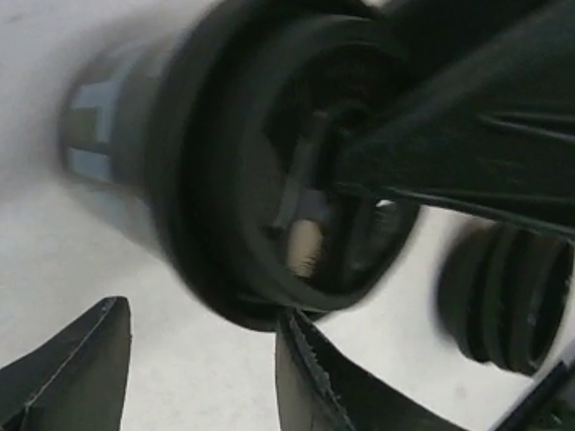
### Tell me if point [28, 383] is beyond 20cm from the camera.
no

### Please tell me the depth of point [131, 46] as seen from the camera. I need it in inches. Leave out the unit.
8.7

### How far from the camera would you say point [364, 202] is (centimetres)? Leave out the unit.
16.7

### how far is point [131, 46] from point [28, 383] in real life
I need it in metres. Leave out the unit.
0.155

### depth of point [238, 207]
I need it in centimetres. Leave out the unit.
13.7

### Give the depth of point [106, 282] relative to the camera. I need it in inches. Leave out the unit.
9.4

